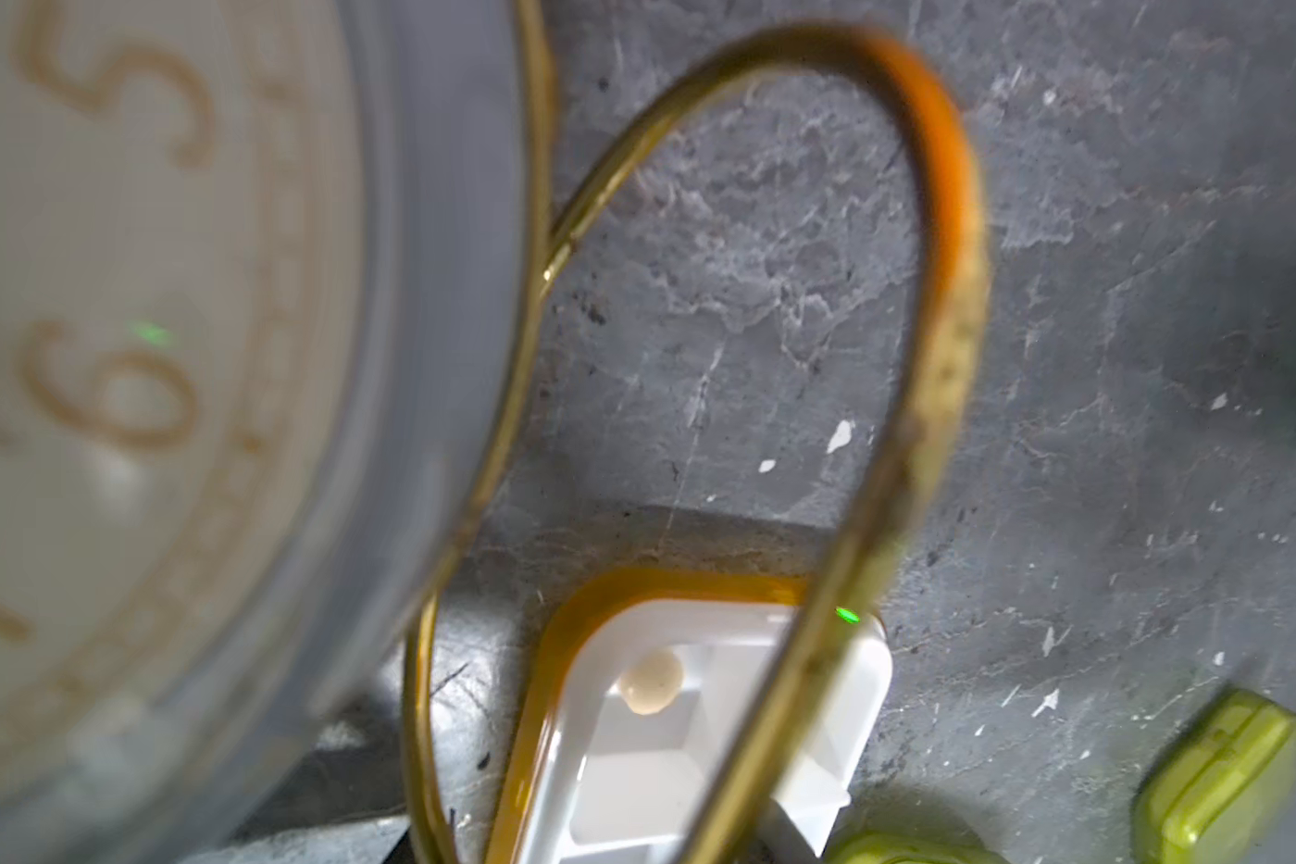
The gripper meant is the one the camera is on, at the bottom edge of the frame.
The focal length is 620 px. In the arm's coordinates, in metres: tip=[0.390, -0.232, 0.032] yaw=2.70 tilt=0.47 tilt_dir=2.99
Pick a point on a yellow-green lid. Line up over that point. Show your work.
Yellow-green lid: at (1213, 800)
Spot straight below the gripper: (568, 794)
Error right in the image ≈ 0.250 m
Error up in the image ≈ -0.096 m
Image right, in the arm's axes = (cos(yaw), sin(yaw)) = (cos(2.70), sin(2.70)) = (-0.904, 0.427)
Image up, in the arm's axes = (-sin(yaw), cos(yaw)) = (-0.427, -0.904)
Move = error right × image right + error up × image up = 0.250 × (-0.904, 0.427) + (-0.096) × (-0.427, -0.904) = (-0.185, 0.194) m
New position = tip + move = (0.390, -0.232) + (-0.185, 0.194) = (0.205, -0.038) m
Length of the move = √((-0.185)² + 0.194²) = 0.268 m
Lined up before moving (within 0.02 m)? 0.268 ≥ 0.02, so no
